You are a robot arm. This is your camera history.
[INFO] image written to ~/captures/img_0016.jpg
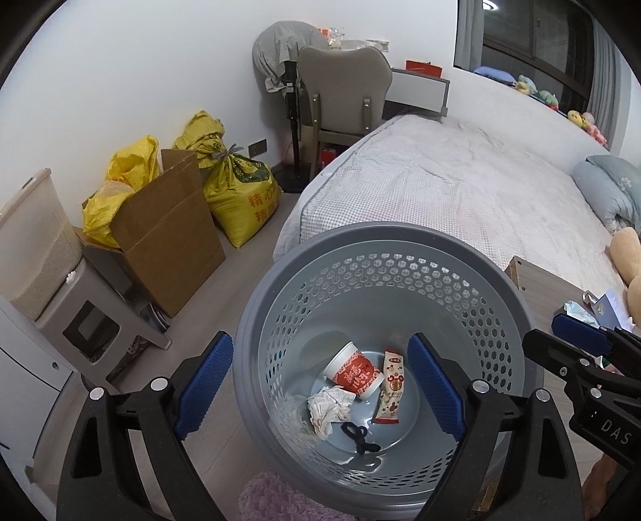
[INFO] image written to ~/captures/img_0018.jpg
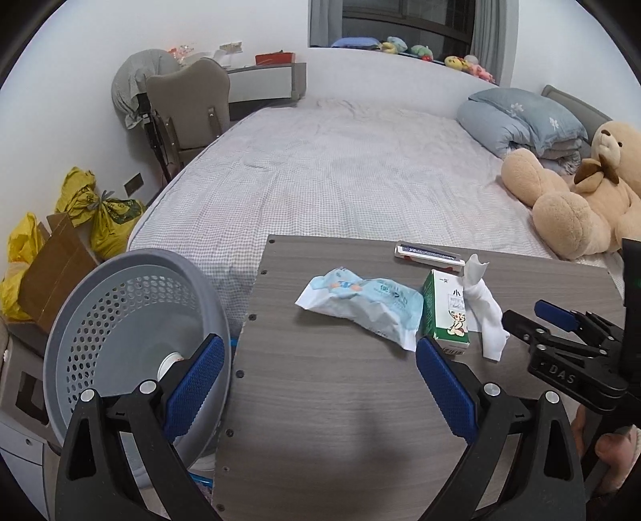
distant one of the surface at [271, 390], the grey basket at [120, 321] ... the grey basket at [120, 321]
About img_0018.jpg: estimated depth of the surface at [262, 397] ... 176 mm
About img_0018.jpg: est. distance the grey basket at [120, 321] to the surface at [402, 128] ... 1211 mm
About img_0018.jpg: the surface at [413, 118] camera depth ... 1138 mm
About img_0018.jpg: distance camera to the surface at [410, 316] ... 209 mm
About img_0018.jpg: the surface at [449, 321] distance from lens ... 193 mm
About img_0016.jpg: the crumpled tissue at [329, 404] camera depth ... 320 mm
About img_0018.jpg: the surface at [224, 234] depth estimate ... 441 mm
